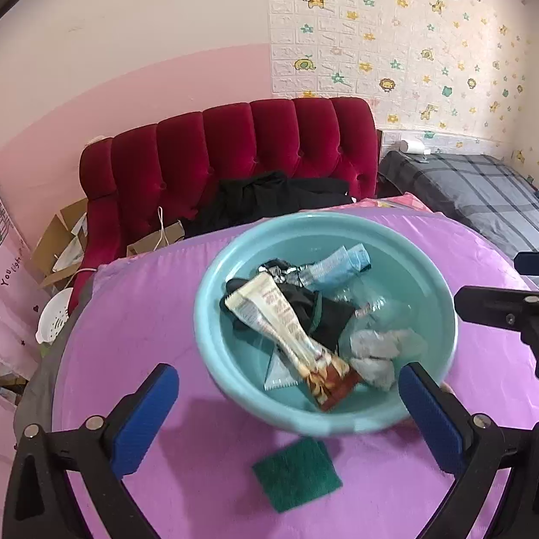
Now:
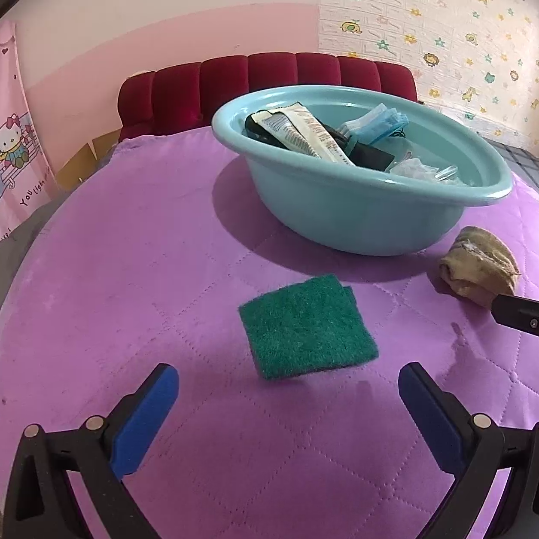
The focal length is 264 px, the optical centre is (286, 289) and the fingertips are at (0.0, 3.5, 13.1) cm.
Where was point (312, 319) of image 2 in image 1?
[299, 473]
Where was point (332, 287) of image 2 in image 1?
[310, 447]
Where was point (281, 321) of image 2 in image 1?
[281, 476]
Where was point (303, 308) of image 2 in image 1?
[293, 466]
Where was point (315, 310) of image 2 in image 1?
[300, 467]
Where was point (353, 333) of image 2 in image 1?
[326, 477]
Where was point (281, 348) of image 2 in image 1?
[284, 495]
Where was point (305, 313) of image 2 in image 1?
[294, 469]
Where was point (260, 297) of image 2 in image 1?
[265, 460]
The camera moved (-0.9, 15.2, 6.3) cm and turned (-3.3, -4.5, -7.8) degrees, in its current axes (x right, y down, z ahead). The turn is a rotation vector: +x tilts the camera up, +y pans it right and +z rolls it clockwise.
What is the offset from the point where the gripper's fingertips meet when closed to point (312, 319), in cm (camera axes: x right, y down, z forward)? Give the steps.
In image 1: (299, 473)
Lens distortion: too large to triangulate
Estimated depth ~ 16.2 cm
Right of the camera = (x - centre x) * depth / focal length = (312 - 286) * 16.2 / 264 = 1.6 cm
Down from the camera = (y - centre y) * depth / focal length = (319 - 289) * 16.2 / 264 = 1.8 cm
From the fingertips = (right, down, depth) - fingertips = (1.6, 1.8, 16.2) - (0.0, 3.5, 13.1) = (1.6, -1.7, 3.1) cm
Between the fingers? no
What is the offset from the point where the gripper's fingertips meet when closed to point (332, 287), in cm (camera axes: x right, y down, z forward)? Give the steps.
In image 1: (310, 447)
Lens distortion: too large to triangulate
Estimated depth ~ 17.9 cm
Right of the camera = (x - centre x) * depth / focal length = (332 - 286) * 17.9 / 264 = 3.1 cm
Down from the camera = (y - centre y) * depth / focal length = (287 - 289) * 17.9 / 264 = -0.1 cm
From the fingertips = (right, down, depth) - fingertips = (3.1, -0.1, 17.9) - (0.0, 3.5, 13.1) = (3.1, -3.6, 4.8) cm
Between the fingers? no
